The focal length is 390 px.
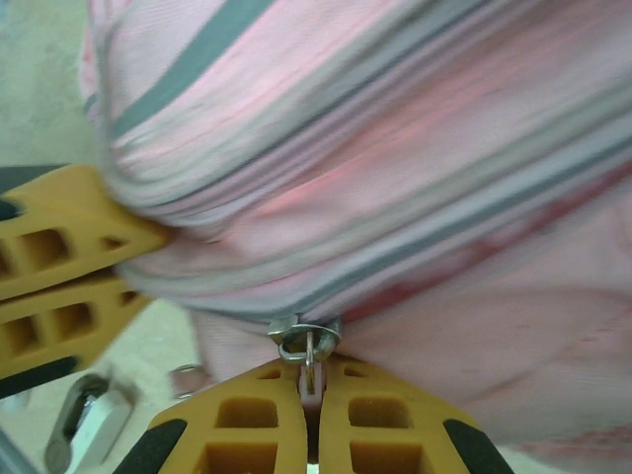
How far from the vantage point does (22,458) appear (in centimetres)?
31.9

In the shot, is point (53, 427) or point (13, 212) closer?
point (13, 212)

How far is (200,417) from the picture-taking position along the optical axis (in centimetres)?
6.5

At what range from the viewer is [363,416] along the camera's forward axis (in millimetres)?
73

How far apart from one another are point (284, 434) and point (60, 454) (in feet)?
1.002

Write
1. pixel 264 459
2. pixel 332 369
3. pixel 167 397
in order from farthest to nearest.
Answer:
pixel 167 397 → pixel 332 369 → pixel 264 459

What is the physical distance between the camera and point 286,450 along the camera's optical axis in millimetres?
56

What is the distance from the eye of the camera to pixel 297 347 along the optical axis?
0.282ft

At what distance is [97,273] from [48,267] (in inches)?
0.44

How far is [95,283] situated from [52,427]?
0.312 meters

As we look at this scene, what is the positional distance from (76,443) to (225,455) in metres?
0.281

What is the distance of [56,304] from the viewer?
87 millimetres

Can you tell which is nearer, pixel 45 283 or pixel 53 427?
pixel 45 283

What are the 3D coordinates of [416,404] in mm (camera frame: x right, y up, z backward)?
(18, -30, -69)

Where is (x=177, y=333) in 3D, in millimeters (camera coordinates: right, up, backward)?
(-102, -71, -279)

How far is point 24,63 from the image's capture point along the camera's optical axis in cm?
47.3

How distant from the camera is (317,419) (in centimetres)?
7.2

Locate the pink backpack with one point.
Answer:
(415,147)
